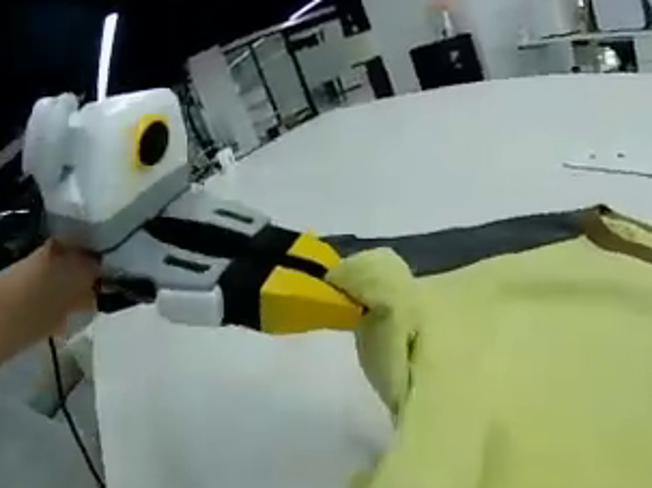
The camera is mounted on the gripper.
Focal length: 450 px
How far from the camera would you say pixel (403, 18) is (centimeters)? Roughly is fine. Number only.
289
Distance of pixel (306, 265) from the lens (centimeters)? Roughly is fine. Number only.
22
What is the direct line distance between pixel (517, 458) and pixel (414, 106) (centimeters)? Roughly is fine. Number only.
116
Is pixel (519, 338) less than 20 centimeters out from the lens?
no
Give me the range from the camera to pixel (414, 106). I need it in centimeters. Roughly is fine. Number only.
123
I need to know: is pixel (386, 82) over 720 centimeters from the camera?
no
